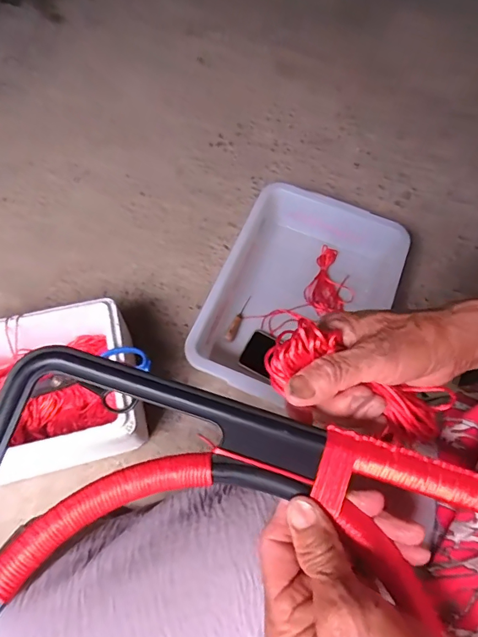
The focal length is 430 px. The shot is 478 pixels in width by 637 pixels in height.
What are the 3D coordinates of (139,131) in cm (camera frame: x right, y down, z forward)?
(-24.8, -46.7, 107.0)

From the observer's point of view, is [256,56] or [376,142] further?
[256,56]

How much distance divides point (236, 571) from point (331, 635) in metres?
0.067

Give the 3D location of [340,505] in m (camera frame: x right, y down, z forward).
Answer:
(0.058, 0.108, 0.246)

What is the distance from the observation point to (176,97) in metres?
1.127

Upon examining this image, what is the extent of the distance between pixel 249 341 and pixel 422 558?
57.1 centimetres

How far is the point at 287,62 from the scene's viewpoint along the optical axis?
1.187m

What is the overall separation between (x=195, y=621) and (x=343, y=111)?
3.823ft

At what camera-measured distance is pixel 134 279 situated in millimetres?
873

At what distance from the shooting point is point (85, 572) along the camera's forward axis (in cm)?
23.6

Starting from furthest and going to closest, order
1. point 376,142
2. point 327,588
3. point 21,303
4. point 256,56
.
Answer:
point 256,56
point 376,142
point 21,303
point 327,588

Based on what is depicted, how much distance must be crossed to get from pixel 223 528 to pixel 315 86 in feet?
3.824

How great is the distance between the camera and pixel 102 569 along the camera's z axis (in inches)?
9.44

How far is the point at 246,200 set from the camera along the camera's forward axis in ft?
3.184

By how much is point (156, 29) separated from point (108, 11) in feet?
0.584

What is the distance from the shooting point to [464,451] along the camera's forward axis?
0.980 feet

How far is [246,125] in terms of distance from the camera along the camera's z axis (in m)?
1.089

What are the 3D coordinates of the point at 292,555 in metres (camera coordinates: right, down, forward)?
(0.029, 0.130, 0.235)

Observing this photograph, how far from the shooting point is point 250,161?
103.4 centimetres

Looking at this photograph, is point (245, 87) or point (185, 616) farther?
point (245, 87)

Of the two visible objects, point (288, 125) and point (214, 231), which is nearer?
point (214, 231)

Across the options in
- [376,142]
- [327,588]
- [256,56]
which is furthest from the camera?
[256,56]

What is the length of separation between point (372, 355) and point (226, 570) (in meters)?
0.152
